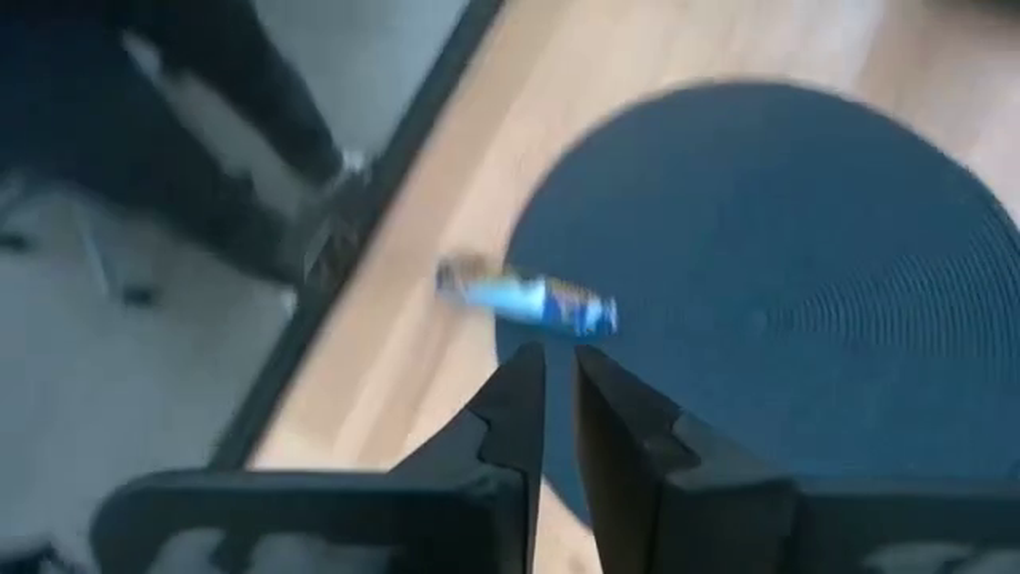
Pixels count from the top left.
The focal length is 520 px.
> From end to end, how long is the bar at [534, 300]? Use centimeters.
Roughly 13.4 cm.
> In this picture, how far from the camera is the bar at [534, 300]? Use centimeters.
Roughly 35.2 cm.
